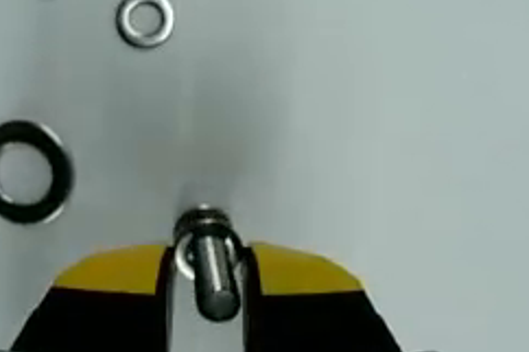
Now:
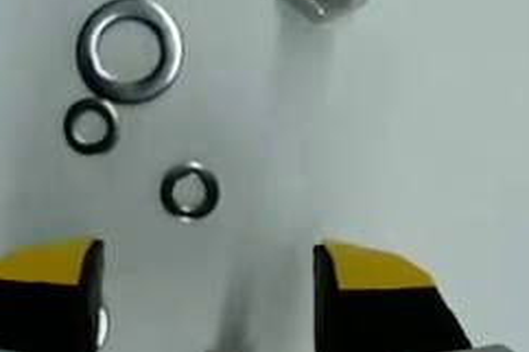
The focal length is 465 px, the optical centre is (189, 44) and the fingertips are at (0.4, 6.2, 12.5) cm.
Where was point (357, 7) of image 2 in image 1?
out of view
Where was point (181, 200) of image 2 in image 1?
[135, 27]
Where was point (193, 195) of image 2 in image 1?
[147, 22]
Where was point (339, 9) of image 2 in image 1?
out of view
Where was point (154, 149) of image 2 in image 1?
out of view
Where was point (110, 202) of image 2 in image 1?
[68, 38]
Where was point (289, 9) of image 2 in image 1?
out of view
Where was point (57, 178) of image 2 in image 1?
[17, 21]
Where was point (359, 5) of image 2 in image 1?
out of view
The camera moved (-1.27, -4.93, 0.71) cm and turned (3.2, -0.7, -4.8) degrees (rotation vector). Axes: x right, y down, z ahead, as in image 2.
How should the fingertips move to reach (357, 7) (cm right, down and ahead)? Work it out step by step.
In image 1: out of view, so can't triangulate
Depth ≈ 15.1 cm
Right of the camera ≈ 5.7 cm
Down from the camera ≈ -1.3 cm
Offset = (right, down, depth) - fingertips = (5.7, -1.3, 15.1) - (0.4, 6.2, 12.5) = (5.3, -7.5, 2.6) cm
Would the fingertips close on that exact spot? no
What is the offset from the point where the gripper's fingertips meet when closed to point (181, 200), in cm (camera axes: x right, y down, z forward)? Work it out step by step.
In image 1: (135, 27)
Lens distortion: small
With the camera's turn undone = (135, 27) rotated by (-3.2, 0.7, 4.8) degrees = (141, 49)
Shift in y = 49 - 200 = -151 px
Pixels from centre = 49 - 44 = 5 px
Depth = (focal length · move down - pixels from centre · move ahead) / shift = (465 · (-4.93) - 5 · 0.71) / (-151) = (-2292.45 - 3.55) / (-151) = -2296 / (-151) = 15.2 cm
Right of the camera ≈ -0.3 cm
Down from the camera ≈ 5.3 cm
Offset = (right, down, depth) - fingertips = (-0.3, 5.3, 15.2) - (0.4, 6.2, 12.5) = (-0.7, -0.9, 2.7) cm
Would the fingertips close on that exact spot? no
